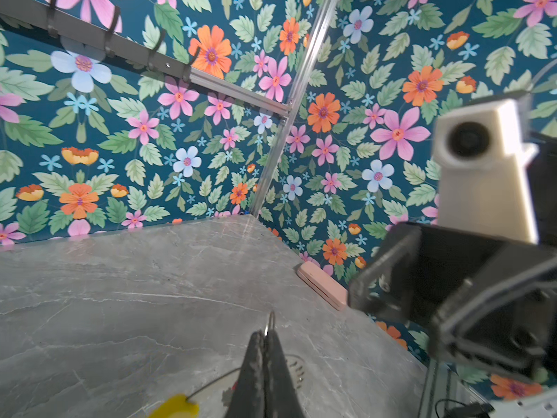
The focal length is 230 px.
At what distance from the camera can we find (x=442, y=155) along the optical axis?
15.9 centimetres

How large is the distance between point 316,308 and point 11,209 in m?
0.71

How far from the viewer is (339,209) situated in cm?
79.8

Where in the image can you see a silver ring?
(270, 322)

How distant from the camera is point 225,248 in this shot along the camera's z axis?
69.3cm

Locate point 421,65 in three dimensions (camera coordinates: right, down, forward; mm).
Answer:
(364, -344, 624)

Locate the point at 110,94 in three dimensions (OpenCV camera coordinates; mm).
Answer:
(-348, -221, 466)

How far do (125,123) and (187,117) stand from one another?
0.15 metres

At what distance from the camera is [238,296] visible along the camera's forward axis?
559mm

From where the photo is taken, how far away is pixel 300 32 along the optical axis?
2.431 feet

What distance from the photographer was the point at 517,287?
11.6cm

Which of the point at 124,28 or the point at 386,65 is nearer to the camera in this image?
the point at 124,28

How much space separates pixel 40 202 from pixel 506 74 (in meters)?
1.02

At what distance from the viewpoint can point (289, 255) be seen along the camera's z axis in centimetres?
80.3

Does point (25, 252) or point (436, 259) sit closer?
point (436, 259)

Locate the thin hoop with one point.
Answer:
[213, 380]

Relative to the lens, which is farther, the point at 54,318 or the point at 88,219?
the point at 88,219

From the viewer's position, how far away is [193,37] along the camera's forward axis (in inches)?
20.50

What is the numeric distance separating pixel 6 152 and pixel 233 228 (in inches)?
21.93
